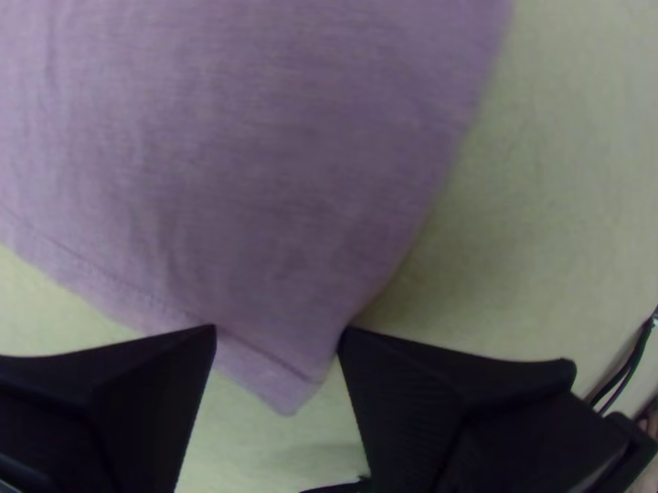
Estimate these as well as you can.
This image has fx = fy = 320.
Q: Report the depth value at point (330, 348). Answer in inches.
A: 4.8 inches
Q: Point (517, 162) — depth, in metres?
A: 0.095 metres
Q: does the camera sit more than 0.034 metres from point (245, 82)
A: yes
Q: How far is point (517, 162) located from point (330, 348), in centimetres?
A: 10.0 centimetres
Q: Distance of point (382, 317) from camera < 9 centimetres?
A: no
